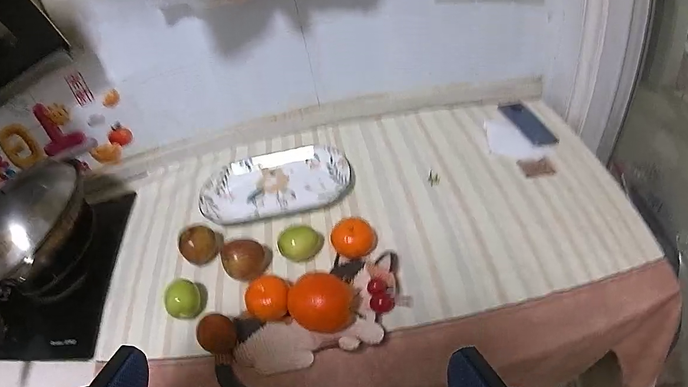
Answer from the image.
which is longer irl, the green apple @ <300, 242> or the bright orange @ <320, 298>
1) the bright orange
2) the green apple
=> 1)
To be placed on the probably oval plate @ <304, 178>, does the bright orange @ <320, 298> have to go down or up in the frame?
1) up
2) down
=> 1)
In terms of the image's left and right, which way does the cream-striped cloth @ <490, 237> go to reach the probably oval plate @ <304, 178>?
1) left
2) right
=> 1)
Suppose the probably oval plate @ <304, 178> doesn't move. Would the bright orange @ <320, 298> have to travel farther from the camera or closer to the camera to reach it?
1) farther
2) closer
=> 1)
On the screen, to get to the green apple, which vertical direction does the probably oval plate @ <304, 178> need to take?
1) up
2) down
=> 2)
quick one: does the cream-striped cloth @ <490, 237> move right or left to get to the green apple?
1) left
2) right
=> 1)
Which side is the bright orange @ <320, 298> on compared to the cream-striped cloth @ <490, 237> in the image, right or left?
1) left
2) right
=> 1)
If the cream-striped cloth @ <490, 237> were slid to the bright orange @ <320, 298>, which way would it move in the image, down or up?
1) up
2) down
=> 2)
